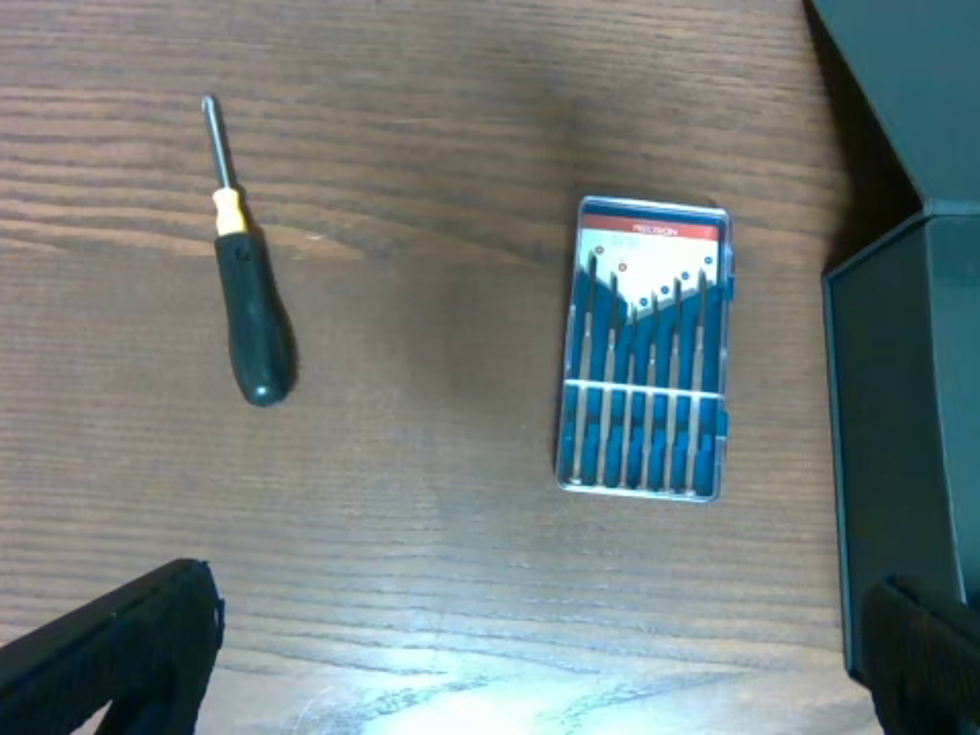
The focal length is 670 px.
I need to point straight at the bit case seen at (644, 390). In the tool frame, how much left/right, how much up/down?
right by 4.3 centimetres, down by 6.5 centimetres

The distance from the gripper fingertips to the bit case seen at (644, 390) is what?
20.2 centimetres

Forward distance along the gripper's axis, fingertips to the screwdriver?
17.9 centimetres

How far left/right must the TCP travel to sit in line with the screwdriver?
left by 11.8 centimetres

